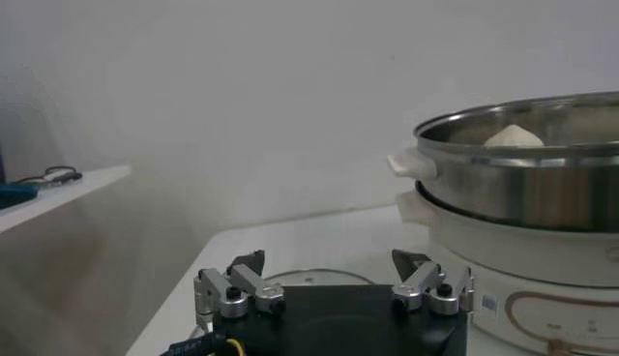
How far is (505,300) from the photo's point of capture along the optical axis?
29.8 centimetres

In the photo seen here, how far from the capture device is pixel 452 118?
453 millimetres

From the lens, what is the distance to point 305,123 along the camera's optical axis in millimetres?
707

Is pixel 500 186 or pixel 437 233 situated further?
pixel 437 233

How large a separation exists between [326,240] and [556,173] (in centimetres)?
44.6

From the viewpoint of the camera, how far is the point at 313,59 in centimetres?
66.6

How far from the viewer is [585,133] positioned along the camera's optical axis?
426mm

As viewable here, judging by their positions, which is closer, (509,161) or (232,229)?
(509,161)

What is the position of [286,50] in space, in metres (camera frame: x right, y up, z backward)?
(-0.054, 0.272, -0.663)

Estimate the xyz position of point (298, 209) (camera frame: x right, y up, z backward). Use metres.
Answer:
(-0.034, -0.068, -0.768)

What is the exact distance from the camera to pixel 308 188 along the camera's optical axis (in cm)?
75.1

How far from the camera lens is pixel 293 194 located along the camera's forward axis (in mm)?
758

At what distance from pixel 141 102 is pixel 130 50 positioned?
4.23 inches

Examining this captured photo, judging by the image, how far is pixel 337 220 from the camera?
2.376 feet

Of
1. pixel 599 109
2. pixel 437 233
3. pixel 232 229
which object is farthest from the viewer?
pixel 232 229

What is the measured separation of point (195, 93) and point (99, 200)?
1.226 ft

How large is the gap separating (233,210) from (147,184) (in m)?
0.216

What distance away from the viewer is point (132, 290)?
2.812 feet

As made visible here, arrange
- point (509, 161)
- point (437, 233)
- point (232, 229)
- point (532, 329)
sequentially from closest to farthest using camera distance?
point (509, 161), point (532, 329), point (437, 233), point (232, 229)

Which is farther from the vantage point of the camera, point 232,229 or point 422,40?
point 232,229

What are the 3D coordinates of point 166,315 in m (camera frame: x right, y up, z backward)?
(-0.228, -0.211, -0.493)

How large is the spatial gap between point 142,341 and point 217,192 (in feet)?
1.222

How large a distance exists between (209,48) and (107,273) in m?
0.645
